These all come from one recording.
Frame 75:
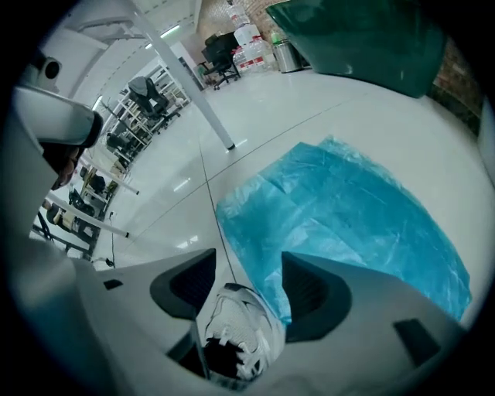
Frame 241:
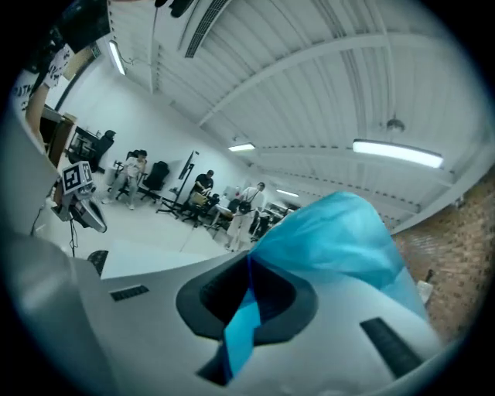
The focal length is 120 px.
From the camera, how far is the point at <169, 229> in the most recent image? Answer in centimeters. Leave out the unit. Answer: 210.1
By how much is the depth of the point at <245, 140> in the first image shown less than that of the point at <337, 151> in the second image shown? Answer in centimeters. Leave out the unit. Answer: 137.5
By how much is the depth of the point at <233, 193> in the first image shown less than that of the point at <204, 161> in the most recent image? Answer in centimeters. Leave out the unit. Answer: 356.7
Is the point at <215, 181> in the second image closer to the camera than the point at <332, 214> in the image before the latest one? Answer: no
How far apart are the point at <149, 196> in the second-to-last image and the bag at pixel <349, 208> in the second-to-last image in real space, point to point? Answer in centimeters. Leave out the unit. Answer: 78.5
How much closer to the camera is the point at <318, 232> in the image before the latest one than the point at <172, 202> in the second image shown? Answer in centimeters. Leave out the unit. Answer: 330.2
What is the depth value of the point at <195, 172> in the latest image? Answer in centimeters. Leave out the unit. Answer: 374.5
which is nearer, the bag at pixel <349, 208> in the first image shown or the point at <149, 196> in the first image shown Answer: bag at pixel <349, 208> in the first image shown
